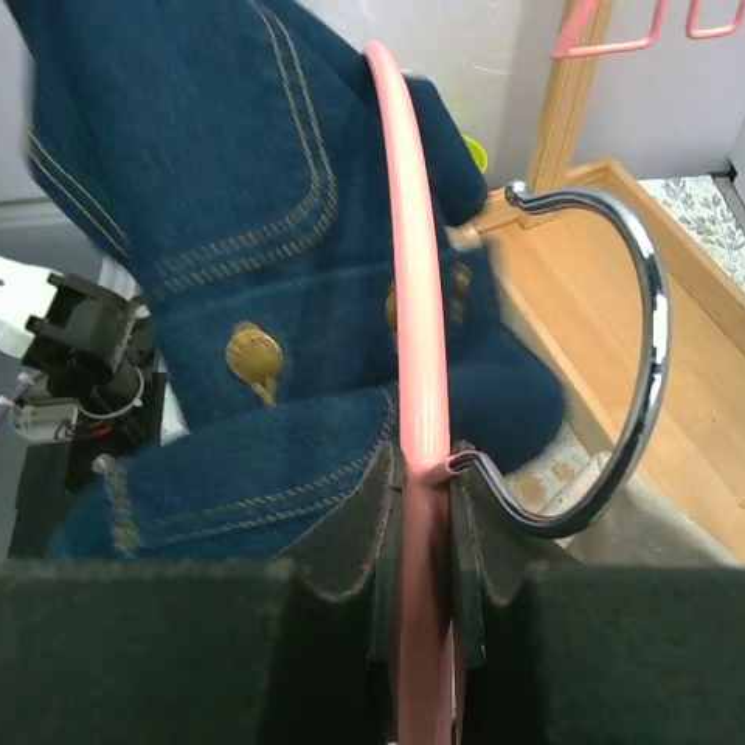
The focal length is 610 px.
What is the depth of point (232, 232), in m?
0.198
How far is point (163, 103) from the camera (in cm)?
18.9
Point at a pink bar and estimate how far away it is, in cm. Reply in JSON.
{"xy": [567, 50], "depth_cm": 32.5}
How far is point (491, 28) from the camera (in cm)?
67.1
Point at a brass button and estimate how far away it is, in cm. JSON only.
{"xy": [253, 349], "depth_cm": 19.9}
